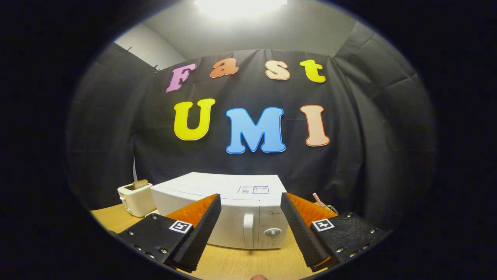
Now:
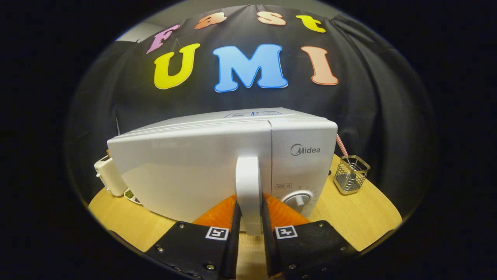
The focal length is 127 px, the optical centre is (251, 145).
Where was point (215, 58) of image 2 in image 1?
[228, 119]
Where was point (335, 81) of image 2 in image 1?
[326, 141]
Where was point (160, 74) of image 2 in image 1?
[179, 123]
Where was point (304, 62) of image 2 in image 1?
[302, 123]
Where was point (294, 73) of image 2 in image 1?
[292, 136]
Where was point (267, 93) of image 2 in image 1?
[269, 156]
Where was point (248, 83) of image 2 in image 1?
[253, 147]
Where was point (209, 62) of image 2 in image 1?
[222, 121]
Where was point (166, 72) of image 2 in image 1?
[186, 123]
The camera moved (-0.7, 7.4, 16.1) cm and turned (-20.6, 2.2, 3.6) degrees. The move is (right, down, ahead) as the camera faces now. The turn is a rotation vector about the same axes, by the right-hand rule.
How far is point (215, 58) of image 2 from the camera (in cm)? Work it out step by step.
Same point in image 1: (228, 119)
Lens distortion: too large to triangulate
Depth by eye ~ 45.5 cm
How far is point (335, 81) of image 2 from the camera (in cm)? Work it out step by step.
Same point in image 1: (326, 141)
Lens distortion: too large to triangulate
Depth by eye ~ 46.1 cm
